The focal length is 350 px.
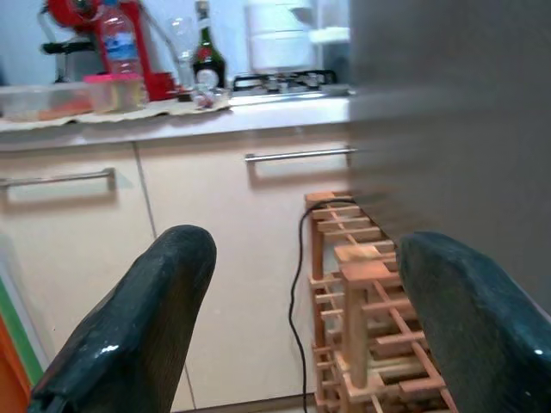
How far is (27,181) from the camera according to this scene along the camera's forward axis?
1.959 ft

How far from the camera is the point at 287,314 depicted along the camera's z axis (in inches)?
30.75

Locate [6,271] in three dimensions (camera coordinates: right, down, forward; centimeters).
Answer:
(-52.5, 12.7, 66.7)

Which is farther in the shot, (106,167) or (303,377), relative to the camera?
(303,377)

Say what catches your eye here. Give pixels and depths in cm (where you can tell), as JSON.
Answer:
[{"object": "plastic bottle", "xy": [119, 46], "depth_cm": 72.4}, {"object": "dark glass bottle", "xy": [202, 55]}]

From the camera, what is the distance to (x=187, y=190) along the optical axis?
0.643 metres

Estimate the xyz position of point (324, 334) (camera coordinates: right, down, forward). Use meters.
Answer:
(0.106, 0.291, 0.783)

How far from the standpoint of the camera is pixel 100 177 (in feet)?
1.985

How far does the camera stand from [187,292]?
8.1 centimetres

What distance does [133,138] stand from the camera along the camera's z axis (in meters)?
0.592

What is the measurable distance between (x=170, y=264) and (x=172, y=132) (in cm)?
56.1

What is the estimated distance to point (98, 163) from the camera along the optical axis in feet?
1.995

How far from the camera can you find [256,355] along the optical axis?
0.819 meters

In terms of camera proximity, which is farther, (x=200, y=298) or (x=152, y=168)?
(x=152, y=168)

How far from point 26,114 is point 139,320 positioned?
0.721 meters

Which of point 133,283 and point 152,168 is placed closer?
point 133,283

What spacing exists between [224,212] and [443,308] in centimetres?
60.5

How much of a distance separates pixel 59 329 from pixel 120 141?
44.4 centimetres
